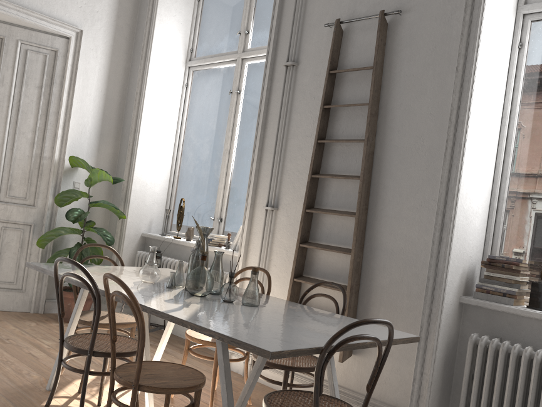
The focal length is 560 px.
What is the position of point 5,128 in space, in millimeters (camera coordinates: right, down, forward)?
(-2608, -731, 5502)

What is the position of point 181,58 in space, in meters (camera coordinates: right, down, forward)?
(-1.00, -1.61, 6.25)

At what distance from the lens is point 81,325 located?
537cm

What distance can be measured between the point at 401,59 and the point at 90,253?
147 inches

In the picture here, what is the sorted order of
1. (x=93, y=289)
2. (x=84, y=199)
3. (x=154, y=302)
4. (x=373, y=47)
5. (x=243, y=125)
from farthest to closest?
(x=84, y=199) → (x=243, y=125) → (x=373, y=47) → (x=93, y=289) → (x=154, y=302)

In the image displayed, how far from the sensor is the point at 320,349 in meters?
2.22

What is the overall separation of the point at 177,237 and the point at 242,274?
139 centimetres

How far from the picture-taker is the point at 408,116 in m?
3.68

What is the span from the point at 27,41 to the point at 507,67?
4.44 meters

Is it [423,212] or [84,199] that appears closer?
[423,212]

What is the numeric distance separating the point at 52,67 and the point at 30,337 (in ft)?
8.83

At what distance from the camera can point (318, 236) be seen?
4.08 m

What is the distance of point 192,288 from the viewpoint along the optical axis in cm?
306

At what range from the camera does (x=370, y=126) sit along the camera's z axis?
3.77 meters

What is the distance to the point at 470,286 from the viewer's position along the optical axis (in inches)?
141

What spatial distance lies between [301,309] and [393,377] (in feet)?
2.86

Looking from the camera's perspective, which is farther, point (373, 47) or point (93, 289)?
point (373, 47)

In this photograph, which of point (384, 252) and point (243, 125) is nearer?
point (384, 252)

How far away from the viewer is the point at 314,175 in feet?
13.3

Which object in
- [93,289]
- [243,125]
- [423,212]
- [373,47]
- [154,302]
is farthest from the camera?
[243,125]

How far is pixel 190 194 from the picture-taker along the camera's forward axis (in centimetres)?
603

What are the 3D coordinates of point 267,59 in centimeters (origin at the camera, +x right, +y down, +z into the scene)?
(-3, -120, 468)

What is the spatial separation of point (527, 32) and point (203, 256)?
2592 mm
